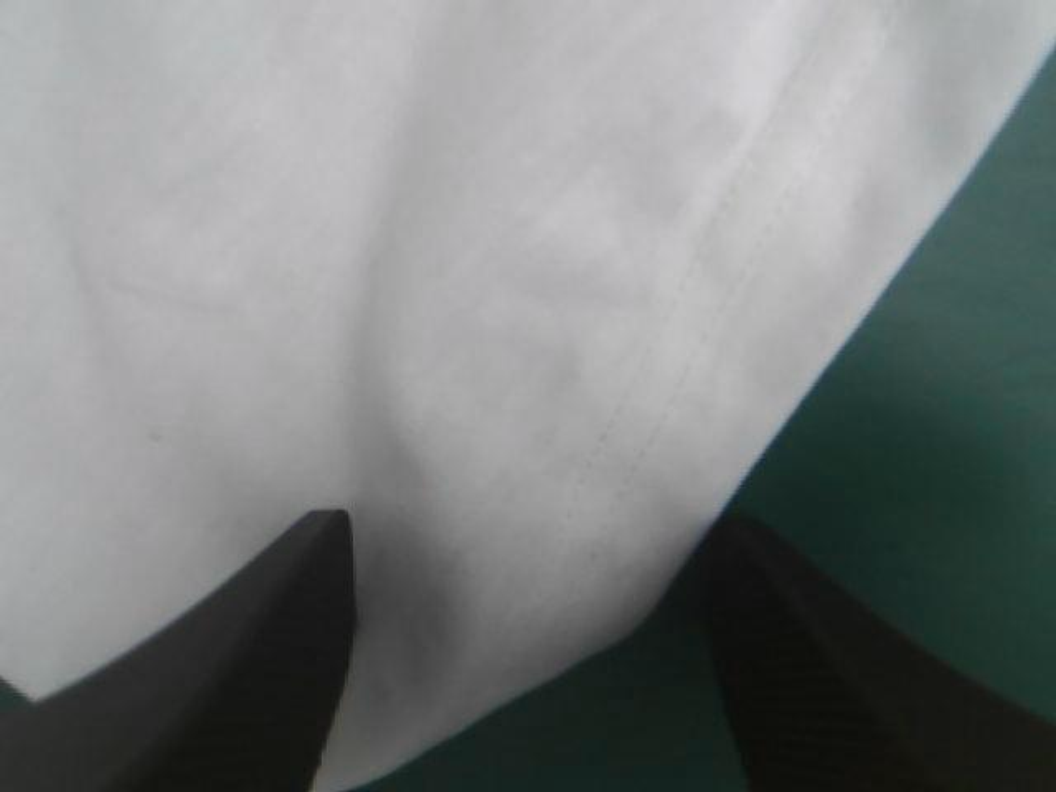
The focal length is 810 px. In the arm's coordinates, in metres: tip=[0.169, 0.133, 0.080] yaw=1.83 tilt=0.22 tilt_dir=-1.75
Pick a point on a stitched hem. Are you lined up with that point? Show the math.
Stitched hem: at (693, 315)
Going straight down, the gripper lands at: (534, 571)
Error right in the image: about 0.020 m
Error up in the image: about 0.040 m
Image right, in the arm's axes = (cos(yaw), sin(yaw)) = (cos(1.83), sin(1.83)) = (-0.256, 0.967)
Image up, in the arm's axes = (-sin(yaw), cos(yaw)) = (-0.967, -0.256)
Move = error right * image right + error up * image up = 0.020 * (-0.256, 0.967) + 0.040 * (-0.967, -0.256) = (-0.044, 0.009) m
New position = tip + move = (0.169, 0.133) + (-0.044, 0.009) = (0.125, 0.142) m
Distance to move = sqrt((-0.044)^2 + 0.009^2) = 0.045 m
Lined up (within 0.02 m)? 0.045 >= 0.02, so no
